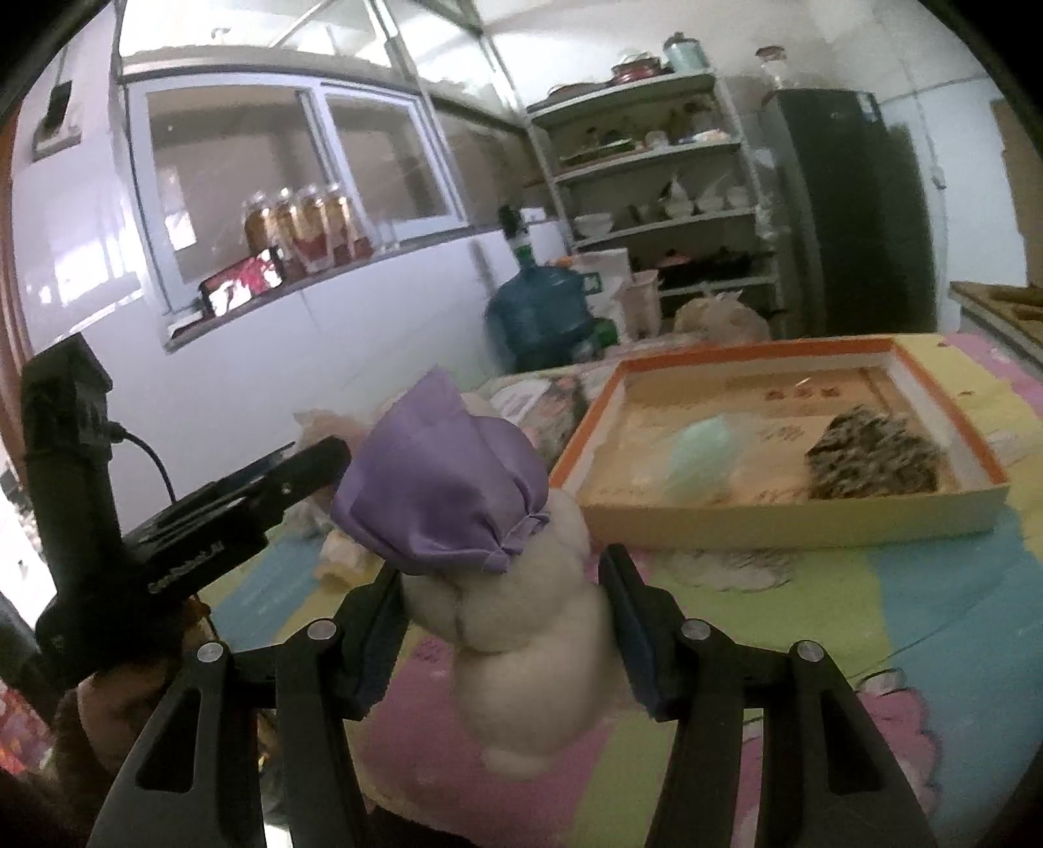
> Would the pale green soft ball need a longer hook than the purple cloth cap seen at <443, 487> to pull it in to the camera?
yes
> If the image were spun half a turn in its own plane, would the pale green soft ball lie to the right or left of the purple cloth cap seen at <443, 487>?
left
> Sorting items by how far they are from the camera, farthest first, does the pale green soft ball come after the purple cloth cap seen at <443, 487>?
no
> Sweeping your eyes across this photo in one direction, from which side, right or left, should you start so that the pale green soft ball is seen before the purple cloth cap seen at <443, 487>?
right
